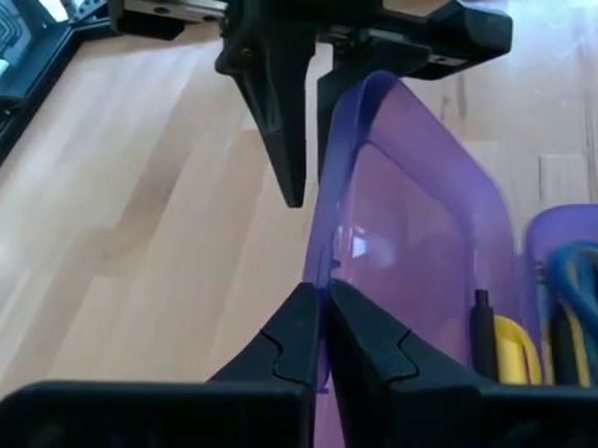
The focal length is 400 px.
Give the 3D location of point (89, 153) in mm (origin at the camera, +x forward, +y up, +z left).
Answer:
(460, 84, 250)

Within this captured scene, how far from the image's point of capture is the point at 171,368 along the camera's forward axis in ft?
0.969

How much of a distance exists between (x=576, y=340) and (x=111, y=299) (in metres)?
0.333

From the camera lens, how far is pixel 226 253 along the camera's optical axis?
33.6cm

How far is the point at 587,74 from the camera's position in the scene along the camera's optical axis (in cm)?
33.3

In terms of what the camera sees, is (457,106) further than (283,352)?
Yes

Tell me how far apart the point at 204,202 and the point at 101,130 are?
0.210m

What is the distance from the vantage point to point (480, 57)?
0.197m

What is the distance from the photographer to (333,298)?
0.092 metres

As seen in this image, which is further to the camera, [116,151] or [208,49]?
[208,49]

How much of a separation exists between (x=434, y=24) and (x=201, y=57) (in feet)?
1.239

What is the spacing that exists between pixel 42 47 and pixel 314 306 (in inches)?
73.00

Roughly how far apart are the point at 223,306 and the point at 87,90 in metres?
0.408

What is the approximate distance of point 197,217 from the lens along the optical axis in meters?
0.364

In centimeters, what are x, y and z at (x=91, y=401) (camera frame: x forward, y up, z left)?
(3.3, -1.6, 1.8)

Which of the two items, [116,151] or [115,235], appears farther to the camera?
[116,151]

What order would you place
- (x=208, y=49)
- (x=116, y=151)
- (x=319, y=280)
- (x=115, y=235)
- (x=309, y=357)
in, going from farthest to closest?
1. (x=208, y=49)
2. (x=116, y=151)
3. (x=115, y=235)
4. (x=319, y=280)
5. (x=309, y=357)

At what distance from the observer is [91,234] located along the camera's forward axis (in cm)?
39.0

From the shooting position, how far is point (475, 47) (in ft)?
0.628

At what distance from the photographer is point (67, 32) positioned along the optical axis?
60.0 cm

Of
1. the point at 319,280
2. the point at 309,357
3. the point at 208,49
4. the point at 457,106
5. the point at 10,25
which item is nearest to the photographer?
the point at 309,357

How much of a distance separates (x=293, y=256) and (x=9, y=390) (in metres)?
0.270

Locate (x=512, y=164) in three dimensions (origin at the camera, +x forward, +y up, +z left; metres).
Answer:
(0.310, 0.043, -0.157)
